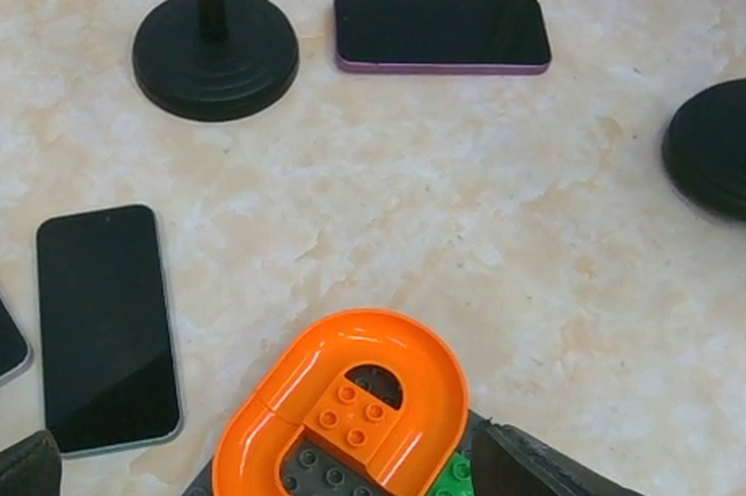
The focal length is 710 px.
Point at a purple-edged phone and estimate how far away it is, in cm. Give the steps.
Location: (404, 33)
Opposite edges: (336, 31), (545, 34)
Apparent span = √((545 − 336)² + (34 − 31)²) = 209 px
Actual span ≈ 14.5 cm
Distance from the camera = focal length × actual span ÷ apparent span = 710 × 14.5 ÷ 209 = 49.3 cm
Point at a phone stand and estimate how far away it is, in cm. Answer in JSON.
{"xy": [217, 57], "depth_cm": 46.0}
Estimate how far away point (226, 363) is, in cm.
38.6
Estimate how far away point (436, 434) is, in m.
0.338
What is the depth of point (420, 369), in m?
0.352
